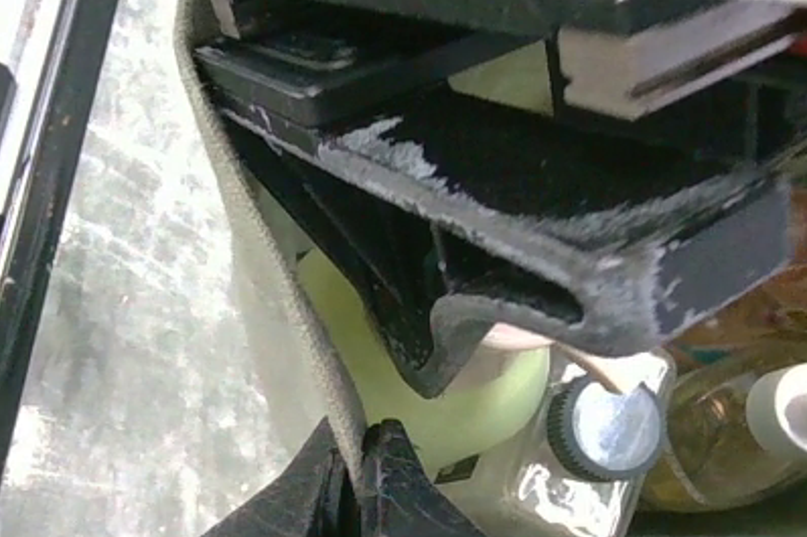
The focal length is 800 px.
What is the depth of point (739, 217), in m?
0.070
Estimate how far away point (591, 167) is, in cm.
7.8
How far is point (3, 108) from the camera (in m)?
0.426
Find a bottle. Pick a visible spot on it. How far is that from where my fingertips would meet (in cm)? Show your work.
Where the fingertips would meet: pixel (379, 424), depth ≈ 14.9 cm
Bottle: pixel (767, 412), depth ≈ 26.3 cm
Forward = object depth - fingertip depth = 26.3 - 14.9 = 11.4 cm
Right of the fingertips ≈ 12.6 cm
Down from the fingertips ≈ 0.9 cm
Distance = √(forward² + right² + down²) = √(11.4² + 12.6² + 0.9²) = 17.0 cm
